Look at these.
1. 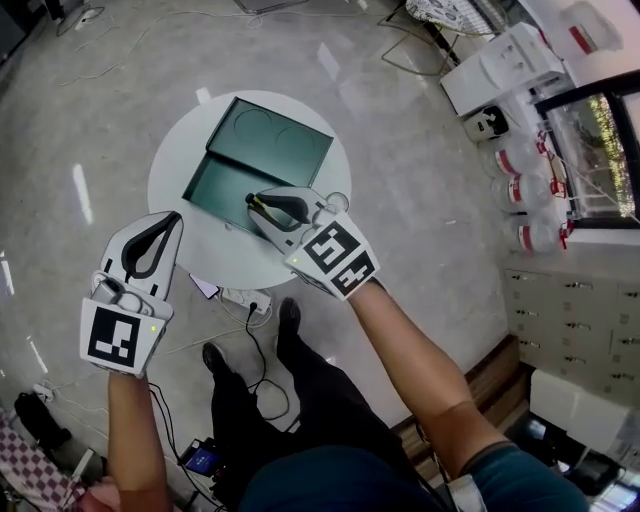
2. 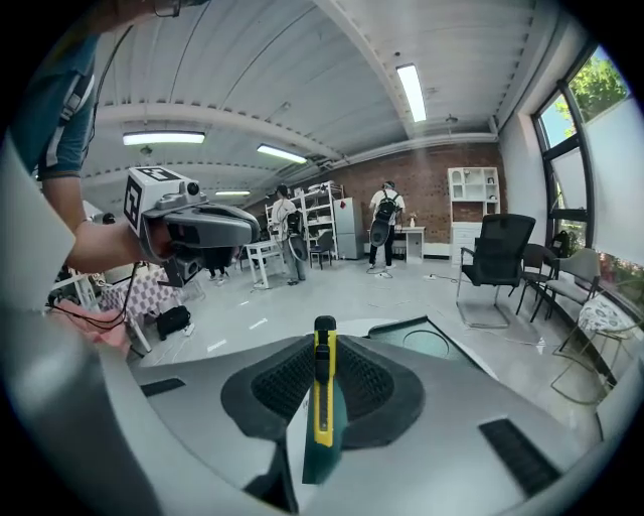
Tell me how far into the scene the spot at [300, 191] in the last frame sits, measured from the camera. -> Along the camera's viewing axis, the spot at [300, 191] in the last frame is 528 cm out.
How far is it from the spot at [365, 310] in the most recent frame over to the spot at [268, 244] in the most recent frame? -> The distance of the spot at [365, 310] in the most recent frame from the spot at [268, 244] in the most recent frame is about 231 cm.
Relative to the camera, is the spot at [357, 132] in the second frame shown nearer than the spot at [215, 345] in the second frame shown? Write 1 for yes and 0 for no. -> 0
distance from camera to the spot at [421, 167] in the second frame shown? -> In camera coordinates, the spot at [421, 167] in the second frame shown has a depth of 338 cm.
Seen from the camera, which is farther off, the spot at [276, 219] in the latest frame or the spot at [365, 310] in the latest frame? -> Of the spot at [276, 219] in the latest frame and the spot at [365, 310] in the latest frame, the more remote from the camera is the spot at [276, 219] in the latest frame.
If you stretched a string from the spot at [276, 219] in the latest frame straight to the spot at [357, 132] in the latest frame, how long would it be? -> The spot at [357, 132] in the latest frame lies at a distance from the spot at [276, 219] in the latest frame of about 315 cm.
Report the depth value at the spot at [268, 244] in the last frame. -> Judging by eye, the spot at [268, 244] in the last frame is 311 cm from the camera.
